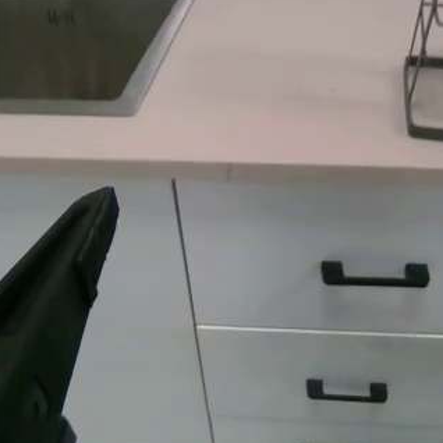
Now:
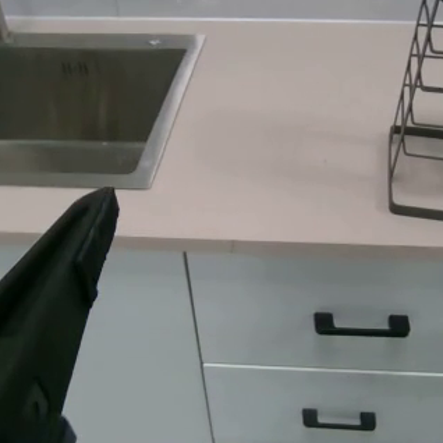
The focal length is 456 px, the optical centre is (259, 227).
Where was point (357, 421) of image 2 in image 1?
[366, 392]
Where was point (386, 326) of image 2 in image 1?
[403, 276]
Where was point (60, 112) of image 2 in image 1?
[46, 66]
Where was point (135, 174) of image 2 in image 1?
[119, 102]
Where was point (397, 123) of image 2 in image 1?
[413, 54]
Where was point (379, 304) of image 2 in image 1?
[395, 248]
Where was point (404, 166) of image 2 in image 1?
[422, 93]
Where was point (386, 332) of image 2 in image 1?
[403, 282]
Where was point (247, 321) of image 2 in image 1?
[246, 270]
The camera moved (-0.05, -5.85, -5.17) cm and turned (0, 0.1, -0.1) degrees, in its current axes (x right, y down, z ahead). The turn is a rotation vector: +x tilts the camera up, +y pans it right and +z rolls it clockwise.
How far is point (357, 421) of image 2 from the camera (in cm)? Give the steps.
Same point in image 1: (366, 392)
Lens distortion: small
With the camera's turn undone = (366, 392) rotated by (0, -0.1, 0.1) degrees = (365, 392)
Parallax in y = 392 - 421 = -29 px
Pixels from centre = 392 - 227 = 165 px
Depth = (focal length * move down - pixels from centre * move ahead) / parallax = (456 * (-5.85) - 165 * (-5.17)) / (-29) = (-2667.6 - (-853.05)) / (-29) = -1814.55 / (-29) = 62.6 cm
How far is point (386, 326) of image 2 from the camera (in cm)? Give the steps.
Same point in image 1: (403, 276)
Lens distortion: small
With the camera's turn undone = (403, 276) rotated by (0, -0.1, 0.1) degrees = (402, 276)
Parallax in y = 276 - 326 = -50 px
Pixels from centre = 276 - 227 = 49 px
Depth = (focal length * move down - pixels from centre * move ahead) / parallax = (456 * (-5.85) - 49 * (-5.17)) / (-50) = (-2667.6 - (-253.33)) / (-50) = -2414.27 / (-50) = 48.3 cm
